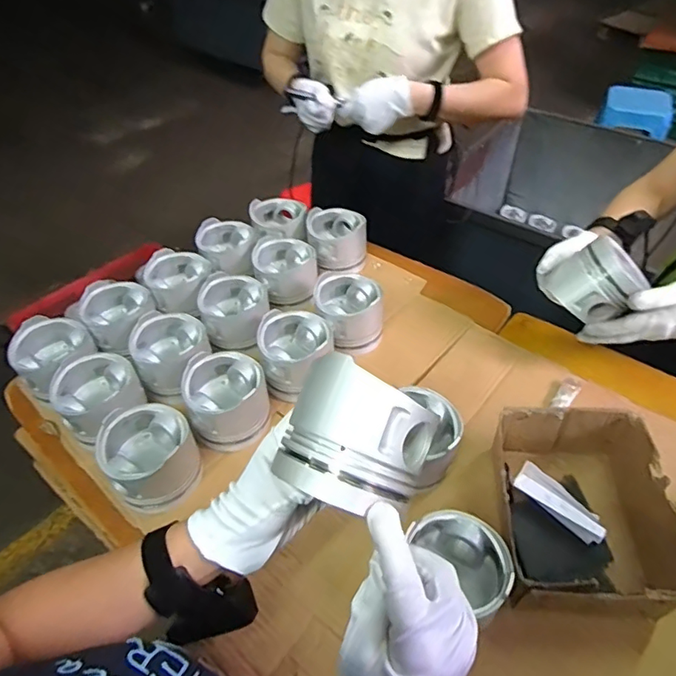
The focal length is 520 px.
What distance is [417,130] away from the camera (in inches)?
42.37

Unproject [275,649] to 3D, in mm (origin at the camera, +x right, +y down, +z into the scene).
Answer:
(-63, 316, 528)

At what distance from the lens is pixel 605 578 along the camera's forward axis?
0.546 m

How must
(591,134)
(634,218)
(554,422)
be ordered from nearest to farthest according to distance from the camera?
(554,422) → (634,218) → (591,134)

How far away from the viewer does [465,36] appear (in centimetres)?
93.8

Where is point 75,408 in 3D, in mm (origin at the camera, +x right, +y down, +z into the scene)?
(-326, 88, 648)

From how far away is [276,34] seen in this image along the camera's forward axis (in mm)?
1131

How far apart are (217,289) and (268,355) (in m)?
0.177

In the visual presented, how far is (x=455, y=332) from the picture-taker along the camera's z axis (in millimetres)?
811

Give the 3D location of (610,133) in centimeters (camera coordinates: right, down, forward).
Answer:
(94.4, -70.8, 180.3)

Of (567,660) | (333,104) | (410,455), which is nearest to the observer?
(410,455)

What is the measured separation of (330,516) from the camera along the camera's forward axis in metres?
0.590

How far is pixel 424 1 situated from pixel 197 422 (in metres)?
0.825

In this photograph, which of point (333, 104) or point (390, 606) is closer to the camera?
point (390, 606)

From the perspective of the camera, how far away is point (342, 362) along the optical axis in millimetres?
374

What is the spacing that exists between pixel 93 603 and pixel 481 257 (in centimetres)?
131.8

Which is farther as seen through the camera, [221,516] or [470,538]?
[470,538]

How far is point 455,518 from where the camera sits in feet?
1.750

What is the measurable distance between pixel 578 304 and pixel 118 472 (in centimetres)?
60.2

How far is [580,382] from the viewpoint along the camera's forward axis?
72.8 cm

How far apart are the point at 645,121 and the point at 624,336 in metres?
1.925

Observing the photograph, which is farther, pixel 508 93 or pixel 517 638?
pixel 508 93

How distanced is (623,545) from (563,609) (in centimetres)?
9.5
